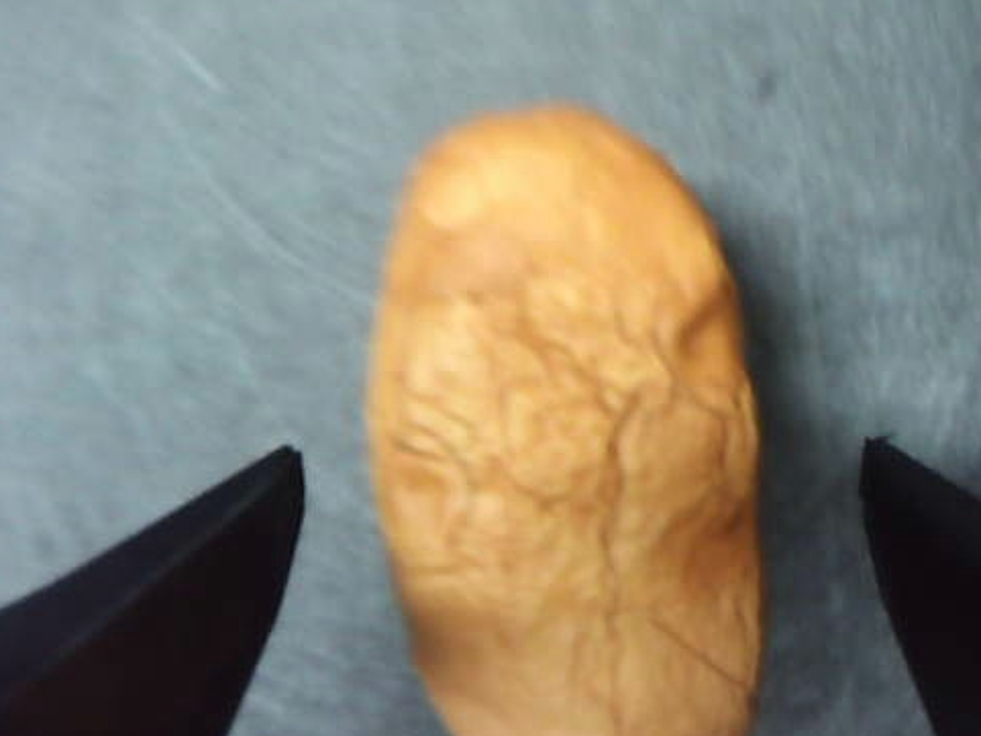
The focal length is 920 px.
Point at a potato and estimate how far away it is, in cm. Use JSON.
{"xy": [565, 441], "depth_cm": 11.2}
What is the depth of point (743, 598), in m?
0.11
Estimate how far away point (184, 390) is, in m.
0.16
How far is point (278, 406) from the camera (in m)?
0.16
